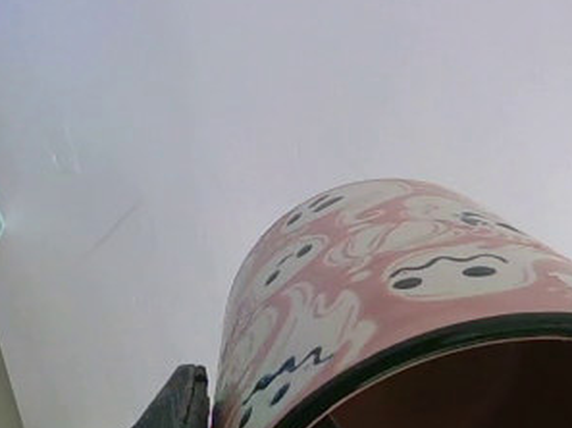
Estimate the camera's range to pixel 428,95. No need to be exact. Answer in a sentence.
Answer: Pixel 428,95 is at a depth of 88 cm.
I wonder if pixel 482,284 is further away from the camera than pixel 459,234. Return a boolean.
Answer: False
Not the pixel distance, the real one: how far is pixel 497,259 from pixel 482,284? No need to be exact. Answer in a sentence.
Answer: As the crow flies, pixel 497,259 to pixel 482,284 is 1 cm.
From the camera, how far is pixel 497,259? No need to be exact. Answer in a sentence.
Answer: The distance between the camera and pixel 497,259 comes out to 11 cm.
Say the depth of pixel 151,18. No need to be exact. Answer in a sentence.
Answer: Pixel 151,18 lies at roughly 86 cm from the camera.
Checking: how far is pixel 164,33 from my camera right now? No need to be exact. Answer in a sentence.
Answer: Along the camera's viewing axis, pixel 164,33 is 86 cm out.
